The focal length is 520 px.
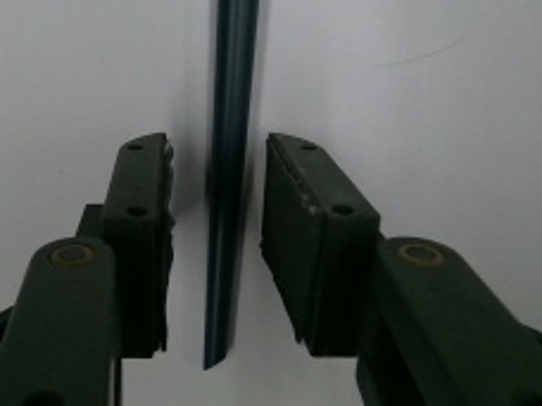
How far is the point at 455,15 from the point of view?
106 millimetres

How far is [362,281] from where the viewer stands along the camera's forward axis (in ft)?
0.263

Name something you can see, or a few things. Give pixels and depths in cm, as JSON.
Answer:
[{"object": "dark pencil", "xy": [231, 108], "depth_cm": 10.6}]

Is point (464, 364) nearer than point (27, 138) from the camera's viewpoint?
Yes

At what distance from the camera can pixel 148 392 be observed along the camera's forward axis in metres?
0.124

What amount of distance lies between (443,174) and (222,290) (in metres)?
0.053

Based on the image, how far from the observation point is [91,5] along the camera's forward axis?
0.330ft

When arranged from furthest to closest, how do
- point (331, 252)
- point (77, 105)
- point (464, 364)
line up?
1. point (77, 105)
2. point (331, 252)
3. point (464, 364)

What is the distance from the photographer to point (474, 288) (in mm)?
69

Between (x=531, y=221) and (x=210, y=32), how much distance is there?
0.077m

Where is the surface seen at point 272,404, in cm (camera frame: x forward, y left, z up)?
(12.5, 0.0, -4.8)

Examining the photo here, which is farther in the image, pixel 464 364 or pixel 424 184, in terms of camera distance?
pixel 424 184

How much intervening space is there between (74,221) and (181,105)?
3.6 cm

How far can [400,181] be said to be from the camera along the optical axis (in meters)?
0.113

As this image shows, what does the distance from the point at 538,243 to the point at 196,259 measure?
0.072 m

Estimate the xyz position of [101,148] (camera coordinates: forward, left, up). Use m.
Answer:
(0.108, 0.037, 0.012)

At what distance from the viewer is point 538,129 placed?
0.112m

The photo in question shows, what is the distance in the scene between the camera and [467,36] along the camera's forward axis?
10.7 centimetres
